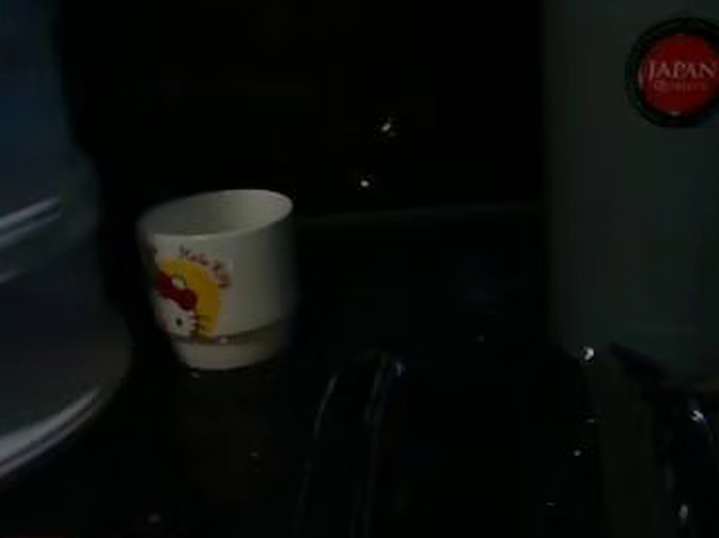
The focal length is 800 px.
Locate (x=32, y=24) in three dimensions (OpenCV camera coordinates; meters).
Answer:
(-0.149, -0.114, 0.375)

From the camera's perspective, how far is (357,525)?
7.4 centimetres

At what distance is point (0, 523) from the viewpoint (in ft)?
1.15

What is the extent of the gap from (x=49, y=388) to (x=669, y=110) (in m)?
0.32

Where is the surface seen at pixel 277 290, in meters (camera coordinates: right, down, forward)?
(-0.044, 0.011, 0.448)

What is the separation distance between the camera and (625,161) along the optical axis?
0.36 m

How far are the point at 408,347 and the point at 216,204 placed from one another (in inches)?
5.65

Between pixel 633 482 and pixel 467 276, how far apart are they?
0.46 m

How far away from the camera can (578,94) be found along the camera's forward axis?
36.2 centimetres

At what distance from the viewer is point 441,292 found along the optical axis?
526 millimetres

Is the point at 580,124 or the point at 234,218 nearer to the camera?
the point at 580,124

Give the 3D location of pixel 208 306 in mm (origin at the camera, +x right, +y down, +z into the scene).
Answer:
(-78, 19, 433)

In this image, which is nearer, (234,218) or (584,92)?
(584,92)

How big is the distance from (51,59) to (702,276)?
1.133ft

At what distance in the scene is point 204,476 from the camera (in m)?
0.37

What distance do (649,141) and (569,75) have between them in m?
0.05

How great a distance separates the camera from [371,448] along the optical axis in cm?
8.3

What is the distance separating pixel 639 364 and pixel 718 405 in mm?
376

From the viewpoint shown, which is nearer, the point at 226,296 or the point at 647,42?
the point at 647,42

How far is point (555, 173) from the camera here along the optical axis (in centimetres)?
39.6

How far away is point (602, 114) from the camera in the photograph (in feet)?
1.17
